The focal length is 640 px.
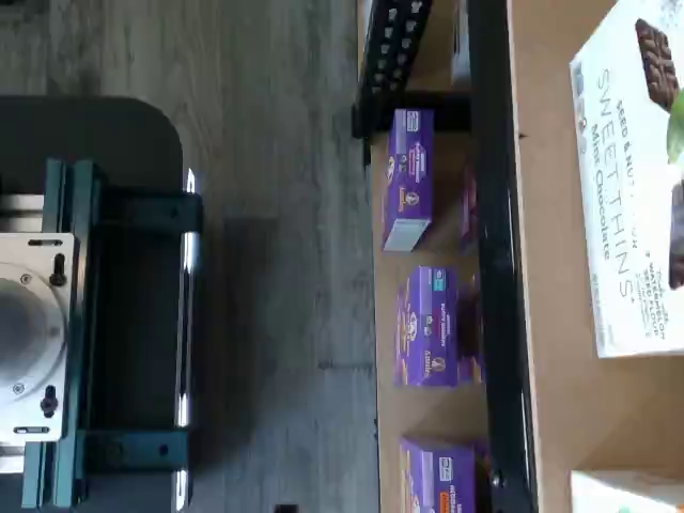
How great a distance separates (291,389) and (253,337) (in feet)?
0.331

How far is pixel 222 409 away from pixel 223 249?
25.1 cm

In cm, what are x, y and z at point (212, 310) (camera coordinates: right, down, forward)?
(-22.0, 6.7, 102.0)

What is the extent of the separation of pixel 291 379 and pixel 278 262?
18.7 centimetres

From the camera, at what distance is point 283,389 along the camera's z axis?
39.57 inches

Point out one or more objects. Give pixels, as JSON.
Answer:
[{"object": "shelf board", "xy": [557, 353]}]

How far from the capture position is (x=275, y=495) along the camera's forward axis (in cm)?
97.8

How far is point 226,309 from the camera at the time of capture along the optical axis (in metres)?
1.021

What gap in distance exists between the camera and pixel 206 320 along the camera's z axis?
3.344ft

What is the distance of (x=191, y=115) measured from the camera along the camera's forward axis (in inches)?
41.98

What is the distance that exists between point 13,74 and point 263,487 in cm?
78.4

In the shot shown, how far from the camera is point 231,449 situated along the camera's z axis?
987 millimetres

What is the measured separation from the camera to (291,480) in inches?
38.70

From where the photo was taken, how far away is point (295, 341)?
40.03 inches

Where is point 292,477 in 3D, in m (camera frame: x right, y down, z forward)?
(-0.090, 0.318, 0.984)
